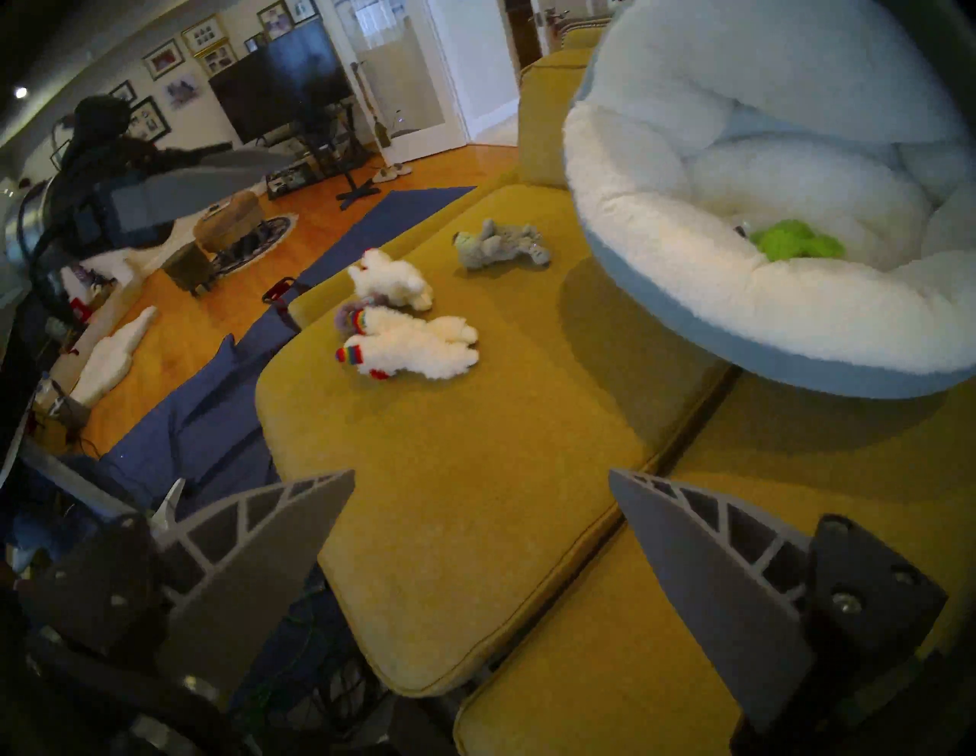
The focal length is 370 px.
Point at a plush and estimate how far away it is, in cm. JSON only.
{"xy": [500, 242], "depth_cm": 51.9}
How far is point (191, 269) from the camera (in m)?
2.62
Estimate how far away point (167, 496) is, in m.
1.26
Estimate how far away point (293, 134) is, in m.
3.52
